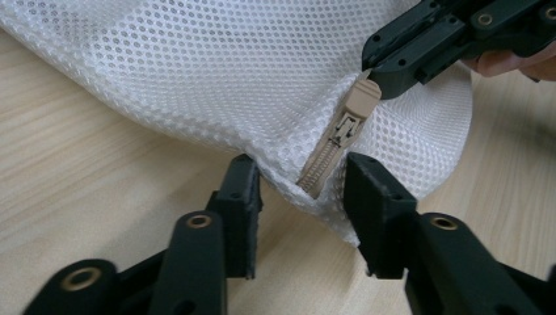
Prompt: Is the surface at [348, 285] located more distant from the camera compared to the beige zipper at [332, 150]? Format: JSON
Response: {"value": true}

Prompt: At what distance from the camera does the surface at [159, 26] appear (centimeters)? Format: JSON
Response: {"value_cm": 14.8}

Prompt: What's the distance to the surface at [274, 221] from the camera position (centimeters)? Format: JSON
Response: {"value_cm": 14.3}

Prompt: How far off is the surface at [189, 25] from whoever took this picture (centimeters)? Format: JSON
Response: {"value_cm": 16.3}

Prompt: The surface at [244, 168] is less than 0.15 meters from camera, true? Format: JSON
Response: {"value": true}

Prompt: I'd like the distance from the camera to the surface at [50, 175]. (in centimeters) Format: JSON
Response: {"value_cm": 12.2}

